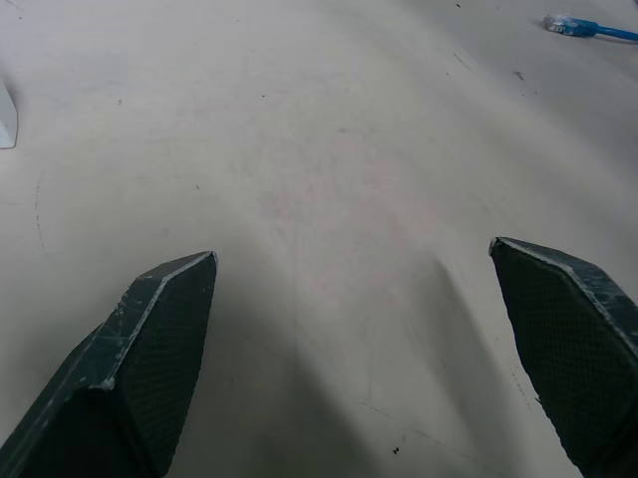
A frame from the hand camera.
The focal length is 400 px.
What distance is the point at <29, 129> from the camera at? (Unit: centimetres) It's about 12 centimetres away.
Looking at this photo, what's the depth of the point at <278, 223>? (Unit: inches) I'd estimate 5 inches.
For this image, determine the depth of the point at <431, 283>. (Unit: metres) The point at <431, 283> sits about 0.12 metres away.
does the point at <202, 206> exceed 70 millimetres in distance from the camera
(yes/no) Yes.
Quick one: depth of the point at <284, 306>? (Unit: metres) Roughly 0.11 metres from the viewpoint.
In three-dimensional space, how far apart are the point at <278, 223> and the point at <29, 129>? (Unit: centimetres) About 9 centimetres.
